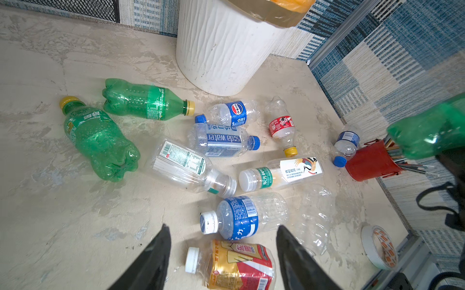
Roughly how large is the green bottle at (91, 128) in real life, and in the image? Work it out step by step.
Actual size: about 15.8 cm
Endpoints: (67, 96), (125, 172)
Size in the image = sqrt((125 - 67)^2 + (172 - 96)^2) = 96 px
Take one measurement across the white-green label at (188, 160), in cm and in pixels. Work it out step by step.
Actual size: about 7.5 cm
Endpoints: (162, 147), (205, 168)
Size in the image = sqrt((205 - 162)^2 + (168 - 147)^2) = 48 px
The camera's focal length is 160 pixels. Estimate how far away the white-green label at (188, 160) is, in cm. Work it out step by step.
Distance = focal length * actual size / size in the image = 160 * 7.5 / 48 = 25.0 cm
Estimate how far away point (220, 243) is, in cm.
25.6
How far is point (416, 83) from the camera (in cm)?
51.3
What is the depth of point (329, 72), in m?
0.738
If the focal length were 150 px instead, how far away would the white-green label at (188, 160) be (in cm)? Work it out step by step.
Distance = focal length * actual size / size in the image = 150 * 7.5 / 48 = 23.4 cm
